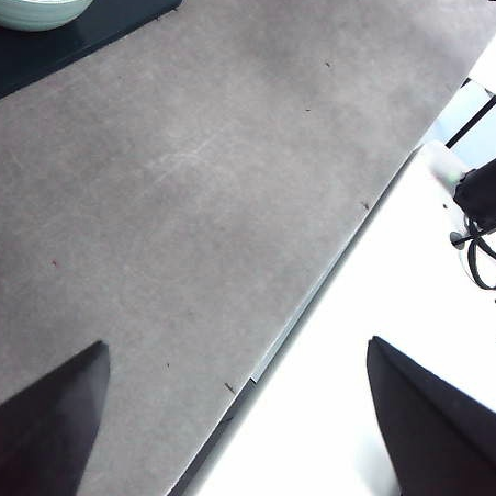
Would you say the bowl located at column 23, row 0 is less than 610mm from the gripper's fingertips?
yes
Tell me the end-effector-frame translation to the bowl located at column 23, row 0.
136mm left / 98mm up / 238mm forward
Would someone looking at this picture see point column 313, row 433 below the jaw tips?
yes
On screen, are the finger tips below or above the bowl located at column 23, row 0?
below
